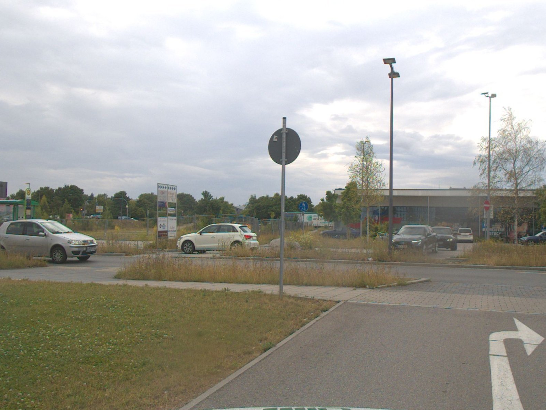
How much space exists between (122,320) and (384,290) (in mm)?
6153

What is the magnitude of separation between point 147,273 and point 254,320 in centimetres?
705

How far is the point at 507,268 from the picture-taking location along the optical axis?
18.3 metres

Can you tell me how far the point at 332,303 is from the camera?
9.21 meters

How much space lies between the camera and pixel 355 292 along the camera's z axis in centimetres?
1112

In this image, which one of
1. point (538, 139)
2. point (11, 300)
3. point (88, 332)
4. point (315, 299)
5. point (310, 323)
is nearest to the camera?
point (88, 332)

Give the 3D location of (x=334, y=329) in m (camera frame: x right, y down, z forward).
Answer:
(0.80, 1.53, 7.17)

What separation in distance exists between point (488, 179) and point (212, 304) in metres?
28.6

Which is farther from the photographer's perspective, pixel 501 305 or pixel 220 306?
pixel 501 305

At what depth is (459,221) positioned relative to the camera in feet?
249

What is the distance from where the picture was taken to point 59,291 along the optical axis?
31.2 feet

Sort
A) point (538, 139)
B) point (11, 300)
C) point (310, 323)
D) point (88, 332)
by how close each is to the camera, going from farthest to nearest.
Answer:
point (538, 139) → point (11, 300) → point (310, 323) → point (88, 332)

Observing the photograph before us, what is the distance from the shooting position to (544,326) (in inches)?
293

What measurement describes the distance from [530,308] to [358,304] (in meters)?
2.84

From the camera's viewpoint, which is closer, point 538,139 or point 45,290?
point 45,290

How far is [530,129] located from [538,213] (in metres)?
4.71

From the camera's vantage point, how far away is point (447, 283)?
45.7 feet

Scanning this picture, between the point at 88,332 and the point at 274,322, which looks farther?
the point at 274,322

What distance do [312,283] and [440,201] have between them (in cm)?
6784

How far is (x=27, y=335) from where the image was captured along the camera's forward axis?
6.22 meters

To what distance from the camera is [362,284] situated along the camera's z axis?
12.3 metres

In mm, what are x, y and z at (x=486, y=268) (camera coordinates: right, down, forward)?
(7145, 2004, 18487)

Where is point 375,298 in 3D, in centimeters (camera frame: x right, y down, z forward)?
(185, 161, 1003)
